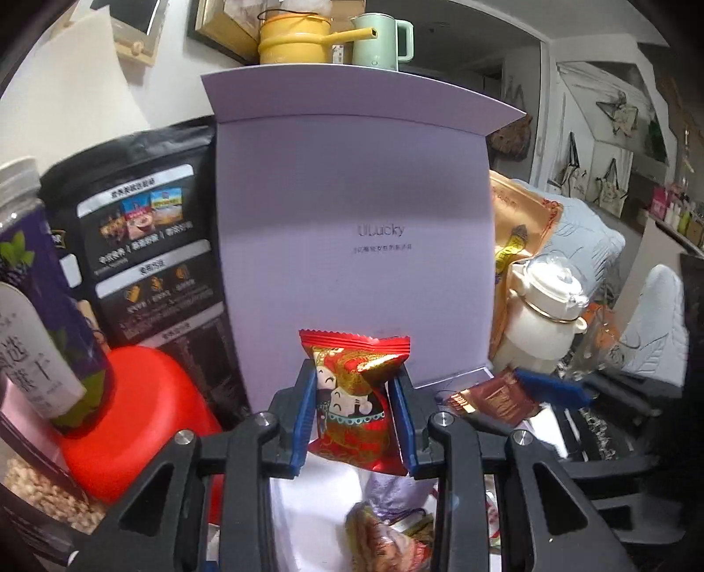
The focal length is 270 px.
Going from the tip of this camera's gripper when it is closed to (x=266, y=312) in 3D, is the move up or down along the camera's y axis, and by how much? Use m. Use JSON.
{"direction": "up", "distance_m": 0.025}

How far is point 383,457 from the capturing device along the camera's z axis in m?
0.096

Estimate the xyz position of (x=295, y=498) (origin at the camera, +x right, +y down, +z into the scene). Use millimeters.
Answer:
(-47, 170, 180)

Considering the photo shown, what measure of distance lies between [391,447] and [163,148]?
8.39 inches

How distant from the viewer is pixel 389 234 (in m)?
0.188

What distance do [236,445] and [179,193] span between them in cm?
15.5

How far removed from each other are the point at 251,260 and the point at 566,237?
659mm

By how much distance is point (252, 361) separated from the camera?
18.2 centimetres

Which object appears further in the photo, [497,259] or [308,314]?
[497,259]

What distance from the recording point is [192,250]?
15.4cm

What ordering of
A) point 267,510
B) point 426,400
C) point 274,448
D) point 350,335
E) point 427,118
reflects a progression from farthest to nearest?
point 427,118 > point 350,335 > point 426,400 > point 274,448 > point 267,510

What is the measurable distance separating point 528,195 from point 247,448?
0.882 ft

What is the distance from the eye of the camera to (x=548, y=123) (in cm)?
113.0

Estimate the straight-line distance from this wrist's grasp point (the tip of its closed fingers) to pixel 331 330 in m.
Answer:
0.064

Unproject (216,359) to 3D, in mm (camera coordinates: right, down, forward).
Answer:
(-105, 48, 190)

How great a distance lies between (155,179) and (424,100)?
187 millimetres

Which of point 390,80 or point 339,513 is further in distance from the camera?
point 339,513

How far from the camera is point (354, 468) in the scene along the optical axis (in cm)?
20.8

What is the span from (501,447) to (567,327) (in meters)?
0.224

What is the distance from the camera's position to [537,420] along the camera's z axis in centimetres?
22.1

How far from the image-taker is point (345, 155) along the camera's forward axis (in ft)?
0.550

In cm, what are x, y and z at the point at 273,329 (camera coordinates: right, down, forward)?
(-5.3, 2.2, 18.1)

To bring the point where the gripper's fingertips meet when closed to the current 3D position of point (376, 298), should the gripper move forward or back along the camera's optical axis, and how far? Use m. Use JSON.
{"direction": "forward", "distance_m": 0.065}

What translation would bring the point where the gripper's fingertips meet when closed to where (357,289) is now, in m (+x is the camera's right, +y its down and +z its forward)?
(0.005, -0.041, 0.059)

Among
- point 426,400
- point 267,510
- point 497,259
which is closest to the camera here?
point 267,510

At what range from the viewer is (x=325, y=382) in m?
0.102

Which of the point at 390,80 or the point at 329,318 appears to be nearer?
the point at 390,80
